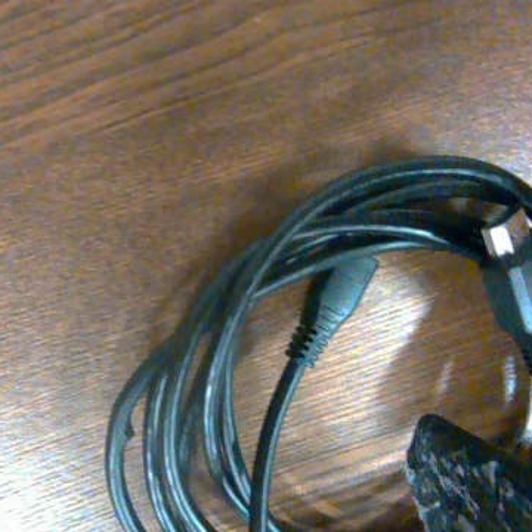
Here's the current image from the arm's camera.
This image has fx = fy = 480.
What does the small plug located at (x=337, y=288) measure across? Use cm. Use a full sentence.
The estimated width of the small plug located at (x=337, y=288) is 1.4 cm.
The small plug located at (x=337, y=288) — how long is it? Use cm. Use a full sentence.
End to end, the small plug located at (x=337, y=288) spans about 3.4 cm.
